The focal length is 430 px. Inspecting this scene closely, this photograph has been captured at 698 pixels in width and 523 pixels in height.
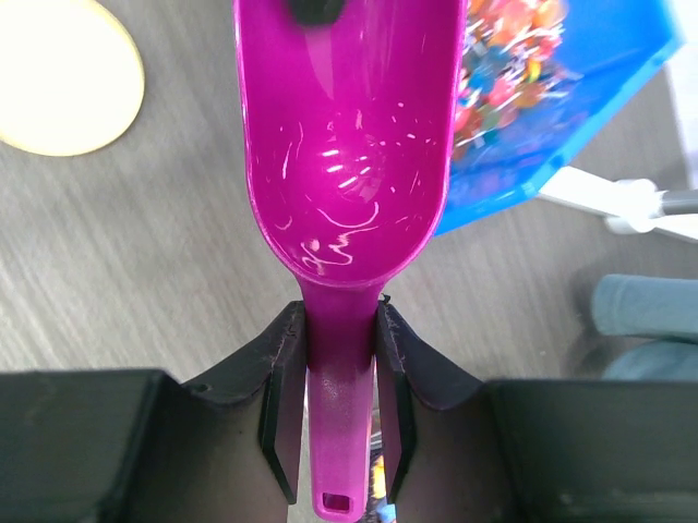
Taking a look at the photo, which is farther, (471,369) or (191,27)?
(471,369)

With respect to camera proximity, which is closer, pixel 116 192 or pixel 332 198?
pixel 332 198

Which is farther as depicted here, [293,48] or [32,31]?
[32,31]

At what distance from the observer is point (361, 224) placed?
12.9cm

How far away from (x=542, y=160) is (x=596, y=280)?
26.1 centimetres

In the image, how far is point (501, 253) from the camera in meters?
0.385

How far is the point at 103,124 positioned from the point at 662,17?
37.9 cm

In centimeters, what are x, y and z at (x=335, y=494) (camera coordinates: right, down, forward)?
(-0.6, 8.8, 16.1)

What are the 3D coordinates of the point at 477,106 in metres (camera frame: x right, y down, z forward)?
(0.099, -0.122, 0.333)

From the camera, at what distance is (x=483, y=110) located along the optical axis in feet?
1.102

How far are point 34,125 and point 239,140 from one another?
0.108 m

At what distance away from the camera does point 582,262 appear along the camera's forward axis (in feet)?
1.440

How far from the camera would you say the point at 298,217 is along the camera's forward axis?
12.9 centimetres

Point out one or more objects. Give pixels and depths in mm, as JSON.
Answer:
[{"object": "magenta scoop", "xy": [344, 163], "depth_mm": 130}]

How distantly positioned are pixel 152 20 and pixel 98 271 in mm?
151

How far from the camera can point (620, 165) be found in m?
0.466

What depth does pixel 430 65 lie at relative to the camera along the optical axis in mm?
112

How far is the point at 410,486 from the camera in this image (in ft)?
0.222
